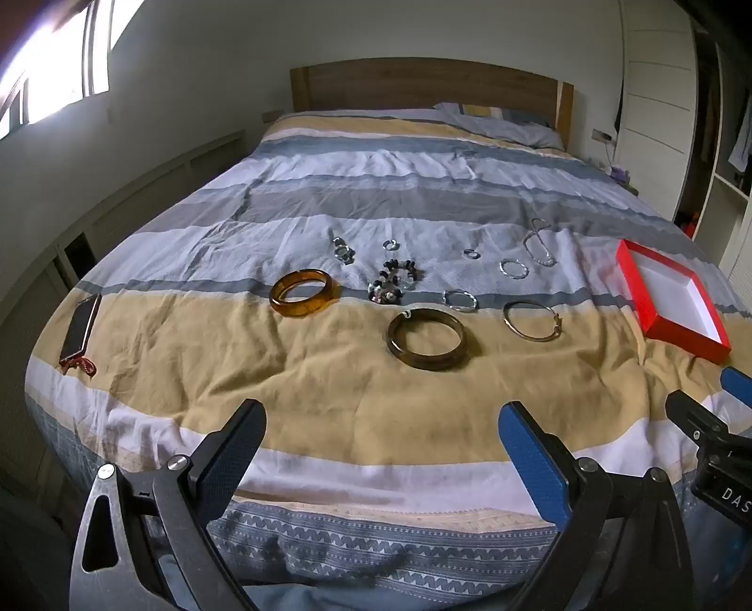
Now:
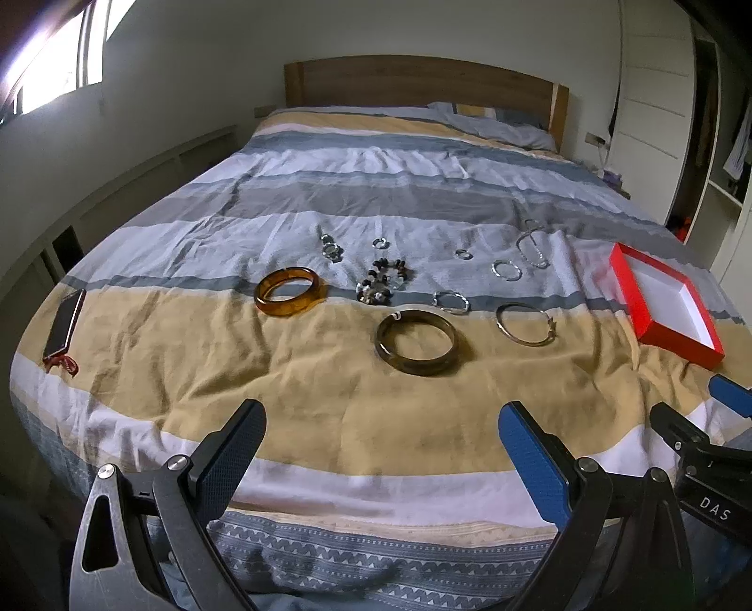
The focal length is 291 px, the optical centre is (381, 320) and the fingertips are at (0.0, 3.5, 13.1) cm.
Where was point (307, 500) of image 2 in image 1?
[322, 489]
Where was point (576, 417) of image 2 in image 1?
[581, 410]
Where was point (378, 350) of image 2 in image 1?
[390, 347]
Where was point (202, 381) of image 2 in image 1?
[220, 379]
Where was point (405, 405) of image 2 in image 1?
[415, 399]
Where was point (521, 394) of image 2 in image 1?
[527, 388]
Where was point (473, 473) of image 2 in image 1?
[480, 463]
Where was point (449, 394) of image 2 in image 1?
[458, 388]
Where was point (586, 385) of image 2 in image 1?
[592, 379]
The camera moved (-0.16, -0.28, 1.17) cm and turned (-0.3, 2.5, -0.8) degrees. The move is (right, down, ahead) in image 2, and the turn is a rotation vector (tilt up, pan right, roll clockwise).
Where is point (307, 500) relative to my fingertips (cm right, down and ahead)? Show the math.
Same point in image 1: (322, 489)
Lens distortion: too large to triangulate
Depth by eye: about 15.6 cm
Right of the camera: about -4.7 cm
Down from the camera: about 11.5 cm
From the fingertips = (right, down, depth) - fingertips = (-4.7, 11.5, 15.6) - (0.0, 3.5, 13.1) = (-4.7, 8.0, 2.5) cm
Between the fingers? no
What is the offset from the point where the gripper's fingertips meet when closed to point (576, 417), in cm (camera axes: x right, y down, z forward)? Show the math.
Same point in image 1: (581, 410)
Lens distortion: too large to triangulate
Depth by eye: about 19.1 cm
Right of the camera: about 16.2 cm
Down from the camera: about 8.1 cm
From the fingertips = (right, down, depth) - fingertips = (16.2, 8.1, 19.1) - (0.0, 3.5, 13.1) = (16.2, 4.6, 6.0) cm
Between the fingers? no
